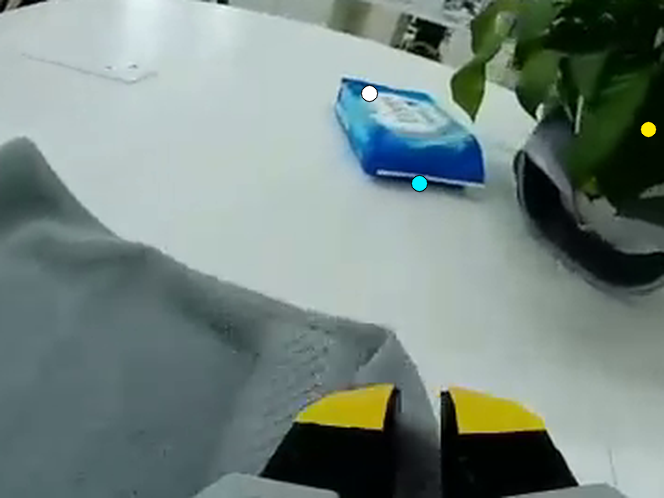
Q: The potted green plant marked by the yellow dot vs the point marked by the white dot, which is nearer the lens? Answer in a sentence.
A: The potted green plant marked by the yellow dot is closer.
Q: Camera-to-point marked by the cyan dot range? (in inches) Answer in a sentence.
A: The point marked by the cyan dot sits about 12.6 inches away.
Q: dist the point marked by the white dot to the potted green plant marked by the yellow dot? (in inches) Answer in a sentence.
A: The distance is about 11.2 inches.
